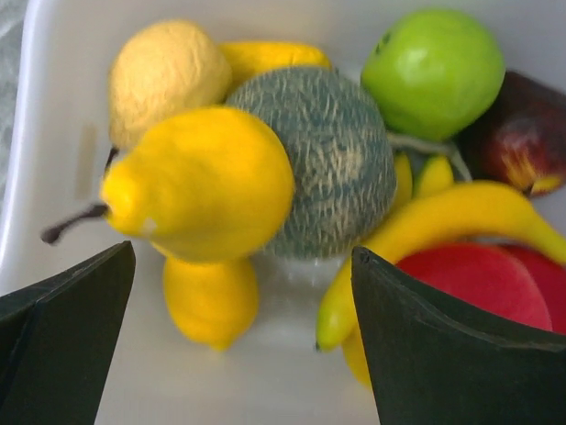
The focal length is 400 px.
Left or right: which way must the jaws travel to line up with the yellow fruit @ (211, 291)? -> Pretty sure it's left.
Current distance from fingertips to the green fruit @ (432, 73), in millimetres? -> 155 mm in a straight line.
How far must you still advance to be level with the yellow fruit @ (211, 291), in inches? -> 1.6 in from the fingertips.
